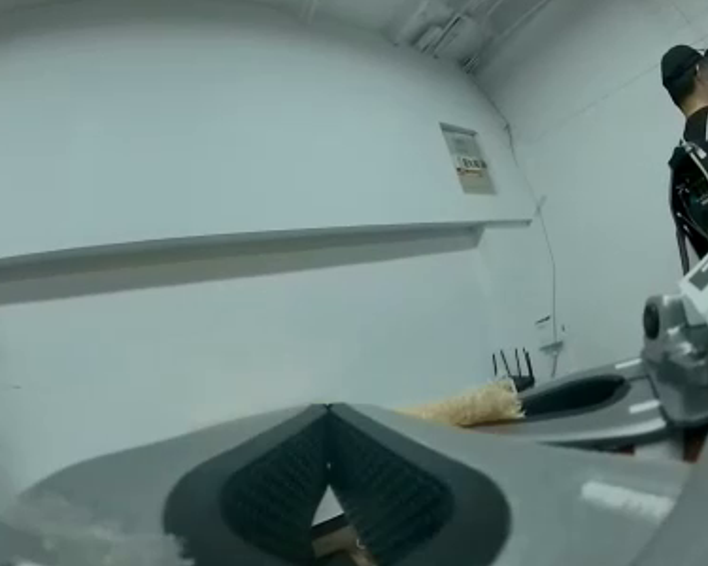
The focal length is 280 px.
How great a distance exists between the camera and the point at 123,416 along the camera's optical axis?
838 millimetres

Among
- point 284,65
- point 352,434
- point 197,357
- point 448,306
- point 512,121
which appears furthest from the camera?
point 512,121

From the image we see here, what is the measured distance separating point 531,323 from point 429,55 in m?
2.37

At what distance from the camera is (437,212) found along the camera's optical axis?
5.234 ft

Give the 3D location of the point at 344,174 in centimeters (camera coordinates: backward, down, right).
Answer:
(-132.7, -52.9, -3.9)

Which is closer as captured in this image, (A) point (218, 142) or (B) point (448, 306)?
(A) point (218, 142)

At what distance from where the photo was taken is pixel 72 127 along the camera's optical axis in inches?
28.72

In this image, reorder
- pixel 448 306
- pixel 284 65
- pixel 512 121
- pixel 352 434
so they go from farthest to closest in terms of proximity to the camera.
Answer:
pixel 512 121 > pixel 448 306 > pixel 284 65 > pixel 352 434

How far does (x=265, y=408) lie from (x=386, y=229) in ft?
3.46

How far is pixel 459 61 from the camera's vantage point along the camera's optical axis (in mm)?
2221

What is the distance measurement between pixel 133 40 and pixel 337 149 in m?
1.24

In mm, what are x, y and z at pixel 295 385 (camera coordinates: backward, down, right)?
(-1196, 451, -246)

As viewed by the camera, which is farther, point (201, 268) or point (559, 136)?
point (559, 136)

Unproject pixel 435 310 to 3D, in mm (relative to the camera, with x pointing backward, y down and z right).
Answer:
(-1662, 162, 474)

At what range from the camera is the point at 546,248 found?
216.6 centimetres

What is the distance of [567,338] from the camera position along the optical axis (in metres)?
2.05

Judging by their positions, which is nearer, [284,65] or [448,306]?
[284,65]

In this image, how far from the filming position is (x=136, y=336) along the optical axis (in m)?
0.91

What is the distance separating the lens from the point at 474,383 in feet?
5.72

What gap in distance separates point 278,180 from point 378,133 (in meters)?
0.72

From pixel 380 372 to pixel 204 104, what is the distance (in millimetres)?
1537

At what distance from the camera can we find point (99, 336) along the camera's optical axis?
835 millimetres

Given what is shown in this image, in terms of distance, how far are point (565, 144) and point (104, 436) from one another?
323.3 centimetres
